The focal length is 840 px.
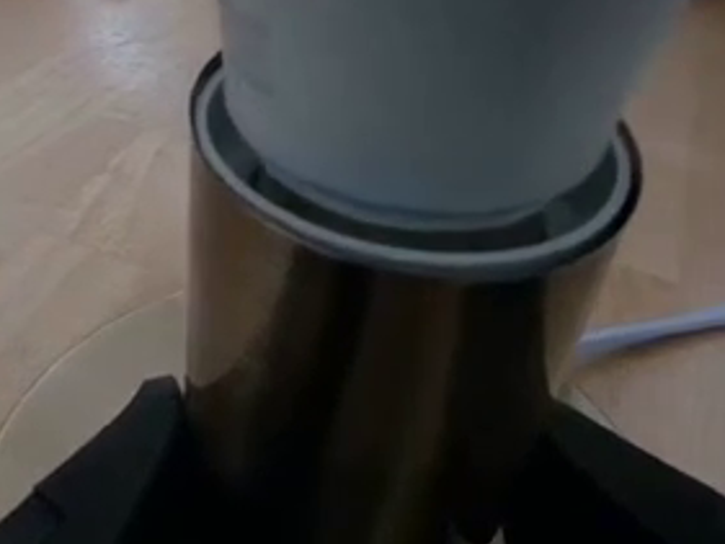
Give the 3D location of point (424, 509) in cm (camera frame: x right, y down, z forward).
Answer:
(0.6, 2.4, 8.5)

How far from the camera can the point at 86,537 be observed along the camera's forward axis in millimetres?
64

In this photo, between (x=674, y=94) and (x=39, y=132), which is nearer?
(x=39, y=132)

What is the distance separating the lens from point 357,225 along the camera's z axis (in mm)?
67

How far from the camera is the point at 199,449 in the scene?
9.0cm

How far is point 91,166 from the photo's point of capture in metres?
0.191

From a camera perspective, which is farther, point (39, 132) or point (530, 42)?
point (39, 132)

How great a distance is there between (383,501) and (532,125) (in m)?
0.041

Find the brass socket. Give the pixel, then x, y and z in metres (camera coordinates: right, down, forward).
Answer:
[375, 483], at (0.001, 0.021, 0.082)

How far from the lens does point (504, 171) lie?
65 millimetres

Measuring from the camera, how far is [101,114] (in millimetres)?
208

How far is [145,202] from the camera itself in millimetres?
182

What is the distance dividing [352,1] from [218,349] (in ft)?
0.123

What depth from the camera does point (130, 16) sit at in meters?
0.254

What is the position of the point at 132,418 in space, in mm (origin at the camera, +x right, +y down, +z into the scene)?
(-26, 16, 91)

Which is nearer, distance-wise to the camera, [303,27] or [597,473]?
[303,27]
